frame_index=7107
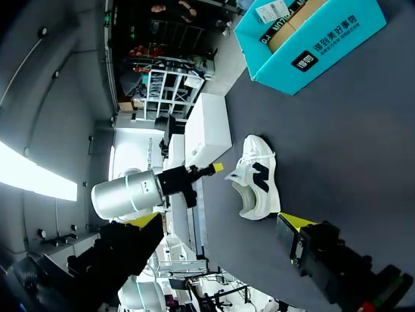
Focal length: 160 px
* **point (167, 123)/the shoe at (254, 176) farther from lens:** point (167, 123)
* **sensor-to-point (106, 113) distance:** 14 feet
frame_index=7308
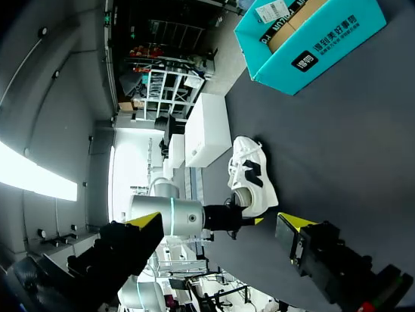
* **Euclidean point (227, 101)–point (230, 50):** 8 feet
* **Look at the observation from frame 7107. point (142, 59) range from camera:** 9 feet
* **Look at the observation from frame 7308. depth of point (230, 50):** 8 feet
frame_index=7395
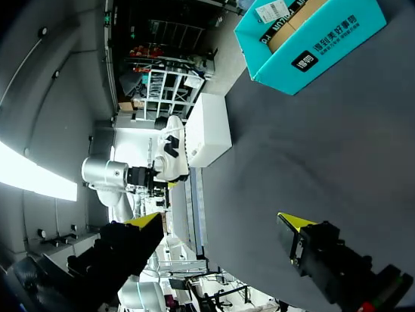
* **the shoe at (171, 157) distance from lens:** 2 feet
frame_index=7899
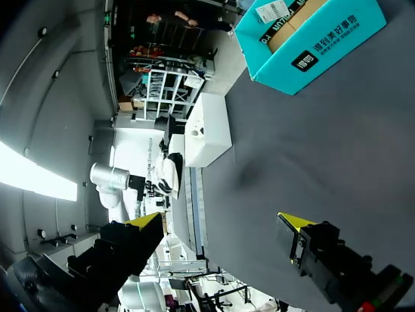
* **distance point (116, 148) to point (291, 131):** 18 feet
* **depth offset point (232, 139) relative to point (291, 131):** 1 foot
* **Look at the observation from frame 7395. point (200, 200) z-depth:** 4 feet
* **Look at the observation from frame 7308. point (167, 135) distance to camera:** 12 feet
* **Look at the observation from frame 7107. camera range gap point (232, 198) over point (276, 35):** 1 foot
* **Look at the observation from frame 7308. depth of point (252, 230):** 2 feet
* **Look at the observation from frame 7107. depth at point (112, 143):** 15 feet
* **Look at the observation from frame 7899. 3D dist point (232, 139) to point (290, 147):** 1 foot
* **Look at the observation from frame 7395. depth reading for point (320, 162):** 1 foot
